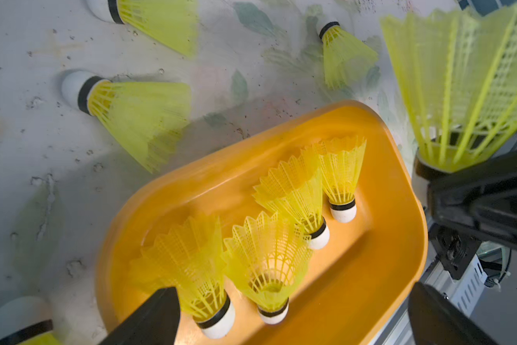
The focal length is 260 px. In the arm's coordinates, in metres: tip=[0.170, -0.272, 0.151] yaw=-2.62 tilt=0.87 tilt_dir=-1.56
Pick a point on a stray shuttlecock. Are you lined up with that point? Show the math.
Stray shuttlecock: at (155, 4)
Where the gripper would land if lowered vertically: (221, 254)
Gap right in the picture ≈ -0.060 m
Gap up in the picture ≈ 0.168 m
Picture right, in the arm's axes = (cos(yaw), sin(yaw)) = (cos(-2.62), sin(-2.62)) = (-0.867, -0.498)
Picture up, in the arm's axes = (-sin(yaw), cos(yaw)) = (0.498, -0.867)
Move = gap right · picture right + gap up · picture up = -0.060 · (-0.867, -0.498) + 0.168 · (0.498, -0.867) = (0.136, -0.116) m
Goal = tip + move = (0.170, -0.272) + (0.136, -0.116) = (0.306, -0.388) m
Distance to move = √(0.136² + (-0.116)²) = 0.179 m
Lined up (within 0.02 m)? 0.179 ≥ 0.02, so no
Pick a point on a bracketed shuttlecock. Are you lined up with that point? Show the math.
Bracketed shuttlecock: at (183, 262)
Where the gripper would land if lowered vertically: (221, 254)
Gap right in the picture ≈ -0.023 m
Gap up in the picture ≈ -0.004 m
Picture right, in the arm's axes = (cos(yaw), sin(yaw)) = (cos(-2.62), sin(-2.62)) = (-0.867, -0.498)
Picture up, in the arm's axes = (-sin(yaw), cos(yaw)) = (0.498, -0.867)
Move = gap right · picture right + gap up · picture up = -0.023 · (-0.867, -0.498) + (-0.004) · (0.498, -0.867) = (0.018, 0.015) m
Goal = tip + move = (0.170, -0.272) + (0.018, 0.015) = (0.188, -0.257) m
Distance to move = √(0.018² + 0.015²) = 0.023 m
Lined up (within 0.02 m)? 0.023 ≥ 0.02, so no
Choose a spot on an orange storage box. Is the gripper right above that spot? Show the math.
Orange storage box: at (364, 272)
Where the gripper would land if lowered vertically: (221, 254)
Gap right in the picture ≈ 0.147 m
Gap up in the picture ≈ -0.028 m
Picture right, in the arm's axes = (cos(yaw), sin(yaw)) = (cos(-2.62), sin(-2.62)) = (-0.867, -0.498)
Picture up, in the arm's axes = (-sin(yaw), cos(yaw)) = (0.498, -0.867)
Move = gap right · picture right + gap up · picture up = 0.147 · (-0.867, -0.498) + (-0.028) · (0.498, -0.867) = (-0.141, -0.049) m
Goal = tip + move = (0.170, -0.272) + (-0.141, -0.049) = (0.029, -0.321) m
Distance to move = √((-0.141)² + (-0.049)²) = 0.149 m
Lined up (within 0.02 m)? 0.149 ≥ 0.02, so no
